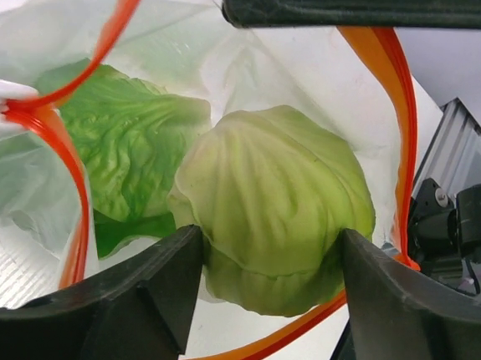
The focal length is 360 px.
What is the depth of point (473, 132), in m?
0.68
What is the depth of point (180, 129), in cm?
23.4
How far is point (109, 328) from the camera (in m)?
0.07
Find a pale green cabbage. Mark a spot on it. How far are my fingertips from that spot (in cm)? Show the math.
Where the fingertips would meet: at (271, 234), depth ≈ 14.9 cm
Pale green cabbage: at (274, 190), depth ≈ 12.9 cm
Forward = object depth - fingertip depth = 12.9 - 14.9 = -2.0 cm
Right of the fingertips ≈ 0.2 cm
Down from the fingertips ≈ -1.8 cm
Straight-line distance = sqrt(forward^2 + right^2 + down^2) = sqrt((-2.0)^2 + 0.2^2 + (-1.8)^2) = 2.7 cm
